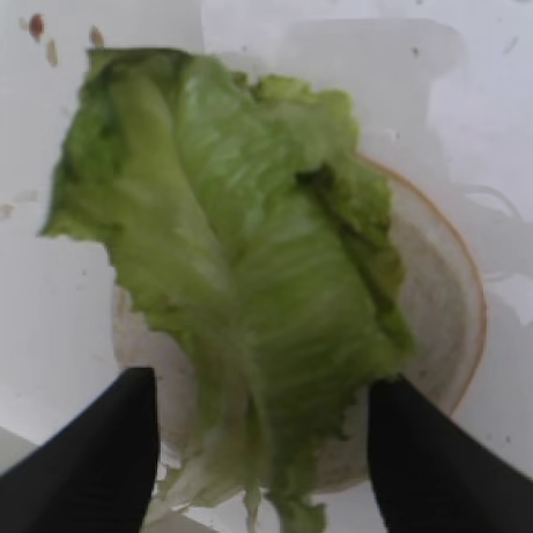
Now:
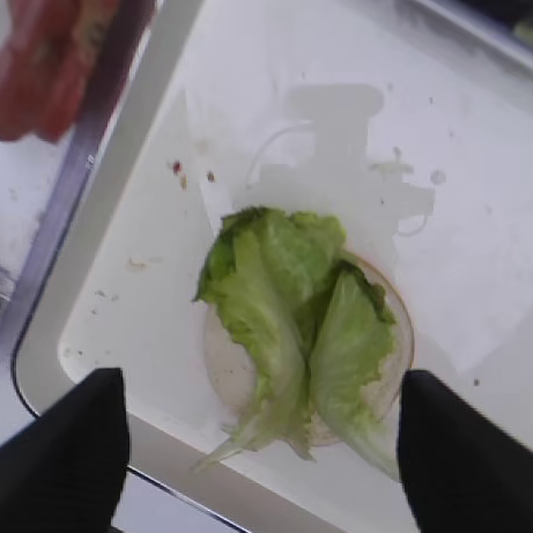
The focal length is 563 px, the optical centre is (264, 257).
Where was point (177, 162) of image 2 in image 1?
[36, 16]
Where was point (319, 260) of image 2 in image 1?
[282, 161]
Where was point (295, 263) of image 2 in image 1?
[234, 167]
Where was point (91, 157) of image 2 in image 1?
out of view
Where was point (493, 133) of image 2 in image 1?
out of view
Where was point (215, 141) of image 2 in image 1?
out of view
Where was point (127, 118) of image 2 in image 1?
out of view
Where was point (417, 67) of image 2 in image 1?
out of view
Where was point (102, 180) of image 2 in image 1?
out of view
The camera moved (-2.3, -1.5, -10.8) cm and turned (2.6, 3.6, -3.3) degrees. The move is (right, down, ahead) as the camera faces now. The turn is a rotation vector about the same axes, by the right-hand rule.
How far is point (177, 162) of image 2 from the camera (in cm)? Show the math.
Same point in image 1: (36, 16)
Lens distortion: small
Without the rotation = (36, 16) rotated by (-2.6, -3.6, 3.3) degrees = (12, 26)
Parallax in x = 12 - 177 = -165 px
Pixels from centre = 12 - 264 = -252 px
Depth = (focal length × move right - pixels from centre × move ahead) / parallax = (563 × (-2.3) - (-252) × (-10.8)) / (-165) = (-1294.9 - 2721.6) / (-165) = -4016.5 / (-165) = 24.3 cm
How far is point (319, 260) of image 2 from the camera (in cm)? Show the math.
Same point in image 1: (282, 161)
Lens distortion: small
Without the rotation = (282, 161) rotated by (-2.6, -3.6, 3.3) degrees = (251, 187)
Parallax in y = 187 - 260 = -73 px
Pixels from centre = 187 - 257 = -70 px
Depth = (focal length × move down - pixels from centre × move ahead) / parallax = (563 × (-1.5) - (-70) × (-10.8)) / (-73) = (-844.5 - 756) / (-73) = -1600.5 / (-73) = 21.9 cm
